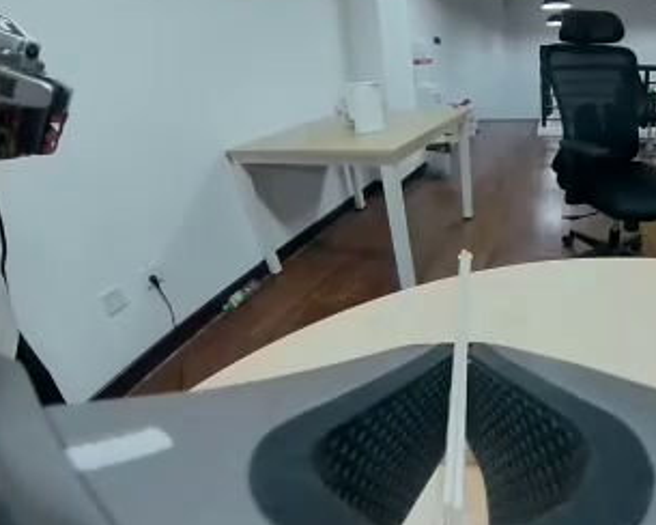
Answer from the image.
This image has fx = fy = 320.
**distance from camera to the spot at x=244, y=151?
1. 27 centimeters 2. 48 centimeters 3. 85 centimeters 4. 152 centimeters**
4. 152 centimeters

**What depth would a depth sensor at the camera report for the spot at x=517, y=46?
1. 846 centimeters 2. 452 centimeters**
2. 452 centimeters

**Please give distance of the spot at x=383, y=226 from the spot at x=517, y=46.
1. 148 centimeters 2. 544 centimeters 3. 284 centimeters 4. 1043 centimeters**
2. 544 centimeters

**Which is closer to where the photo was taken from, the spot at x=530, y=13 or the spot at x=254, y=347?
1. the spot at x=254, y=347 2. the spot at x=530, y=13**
1. the spot at x=254, y=347

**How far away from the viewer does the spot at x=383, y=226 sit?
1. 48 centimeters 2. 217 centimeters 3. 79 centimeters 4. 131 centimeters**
2. 217 centimeters

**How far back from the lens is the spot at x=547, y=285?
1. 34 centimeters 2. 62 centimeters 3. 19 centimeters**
1. 34 centimeters

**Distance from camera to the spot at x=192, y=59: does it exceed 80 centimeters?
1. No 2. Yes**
2. Yes

